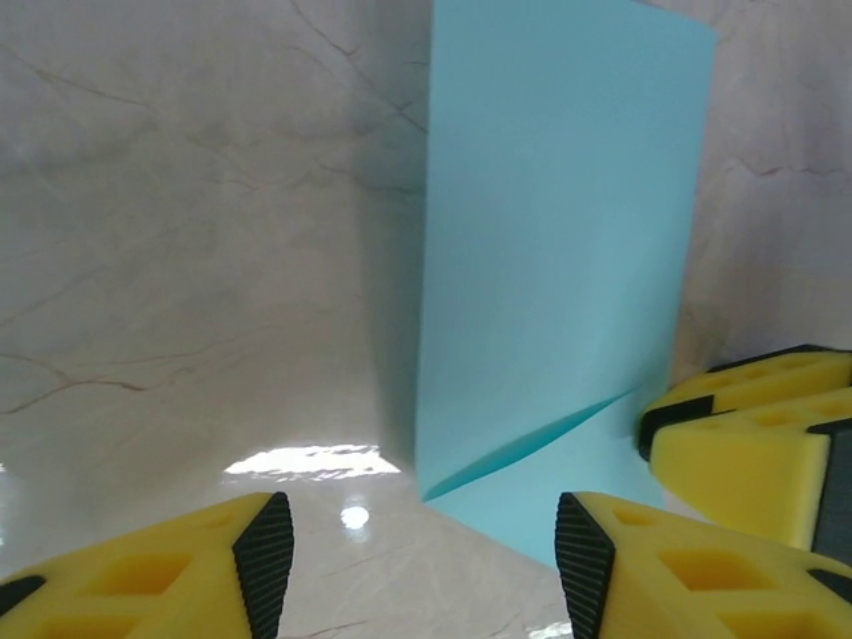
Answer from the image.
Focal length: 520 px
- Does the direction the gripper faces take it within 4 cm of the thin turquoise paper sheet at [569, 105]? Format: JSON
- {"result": false}
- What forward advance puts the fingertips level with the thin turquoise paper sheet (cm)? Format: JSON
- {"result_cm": 7.2}
